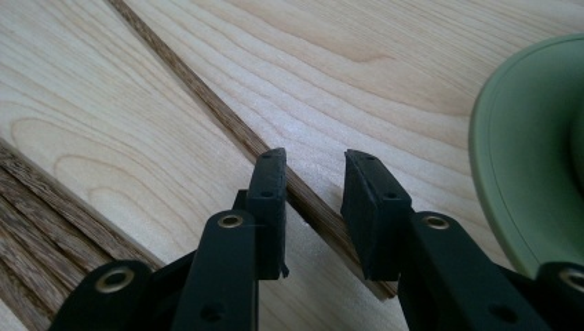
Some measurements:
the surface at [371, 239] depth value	76 millimeters
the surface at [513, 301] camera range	49 millimeters
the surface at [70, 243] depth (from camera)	100 millimeters
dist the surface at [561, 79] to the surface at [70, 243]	209 millimeters
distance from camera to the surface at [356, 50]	145 millimeters
